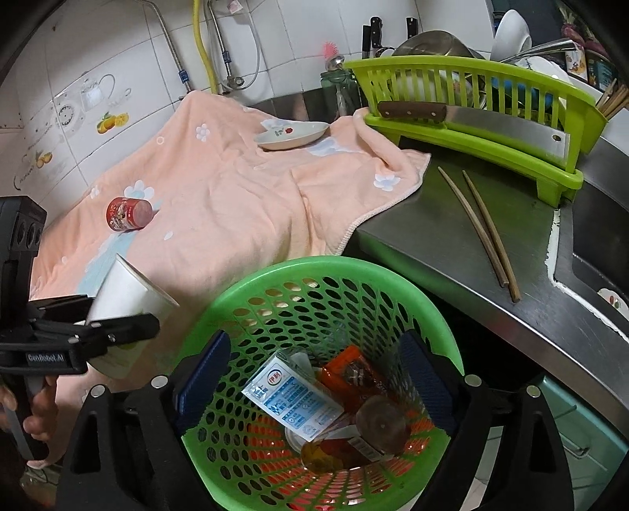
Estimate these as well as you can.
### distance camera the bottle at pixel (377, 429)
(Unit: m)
0.183 m

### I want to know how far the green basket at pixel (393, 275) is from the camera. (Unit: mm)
231 mm

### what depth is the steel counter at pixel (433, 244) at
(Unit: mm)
210 mm

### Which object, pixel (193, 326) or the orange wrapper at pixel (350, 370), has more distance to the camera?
the orange wrapper at pixel (350, 370)

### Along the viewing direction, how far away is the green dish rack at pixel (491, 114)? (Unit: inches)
7.7 in

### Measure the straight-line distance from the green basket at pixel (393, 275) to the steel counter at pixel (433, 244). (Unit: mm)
50 mm

